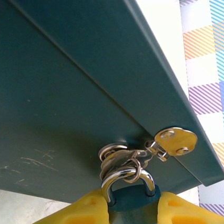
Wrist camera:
**Question:** how far left or right do the fingers have to go to be in line with the blue painted box at (45, 105)
Report lengths in centimetres. Reply in plain English.
**Answer:** 2.5 cm left, roughly.

**Question:** How much space is there between your fingertips and the small padlock at (131, 210) in centimetres? Reply in plain English.
**Answer:** roughly 1.3 cm

**Question:** So how far away from us is the blue painted box at (45, 105) in this picture in centimetres? Reply in plain English.
**Answer:** That's 5.9 cm.

